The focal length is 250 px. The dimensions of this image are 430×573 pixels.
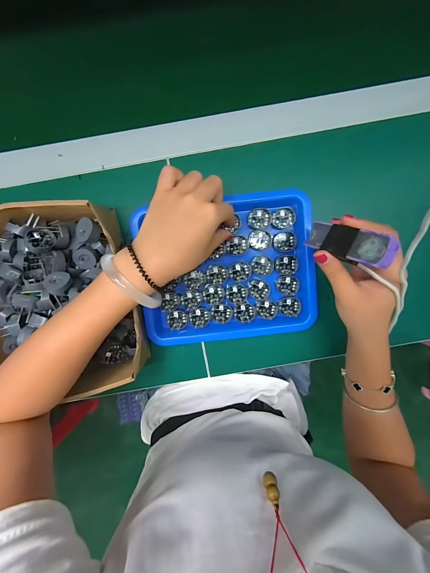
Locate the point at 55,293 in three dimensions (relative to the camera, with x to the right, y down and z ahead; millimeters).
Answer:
(-177, 8, 275)

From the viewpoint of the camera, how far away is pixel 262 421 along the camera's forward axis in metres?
0.318

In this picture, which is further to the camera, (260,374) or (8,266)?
(260,374)

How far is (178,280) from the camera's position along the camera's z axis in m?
0.321

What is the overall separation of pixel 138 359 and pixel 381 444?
1.018 ft

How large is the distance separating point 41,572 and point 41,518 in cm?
2.6

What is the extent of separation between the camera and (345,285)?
241 millimetres

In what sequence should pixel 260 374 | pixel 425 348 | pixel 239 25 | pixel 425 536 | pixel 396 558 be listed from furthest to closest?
pixel 425 348 > pixel 239 25 > pixel 260 374 > pixel 425 536 > pixel 396 558

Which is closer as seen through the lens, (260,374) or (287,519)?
(287,519)

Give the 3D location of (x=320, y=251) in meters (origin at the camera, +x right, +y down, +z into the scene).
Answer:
(0.100, -0.034, 0.237)

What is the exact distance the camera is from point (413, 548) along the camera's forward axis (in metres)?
0.178

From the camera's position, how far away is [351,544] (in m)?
0.168

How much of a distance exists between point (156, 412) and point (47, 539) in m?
0.251

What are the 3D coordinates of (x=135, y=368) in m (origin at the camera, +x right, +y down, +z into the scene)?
(-0.089, 0.091, 0.278)

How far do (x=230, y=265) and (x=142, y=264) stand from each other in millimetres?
133

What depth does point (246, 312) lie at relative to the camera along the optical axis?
1.076 feet

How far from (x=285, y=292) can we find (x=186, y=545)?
255 millimetres

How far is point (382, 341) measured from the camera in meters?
0.267

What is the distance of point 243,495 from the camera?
0.186 metres

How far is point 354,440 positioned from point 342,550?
7.44 inches

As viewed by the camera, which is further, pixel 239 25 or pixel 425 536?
pixel 239 25

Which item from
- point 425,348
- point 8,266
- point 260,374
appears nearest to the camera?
point 8,266

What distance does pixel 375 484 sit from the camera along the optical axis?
29.9 centimetres
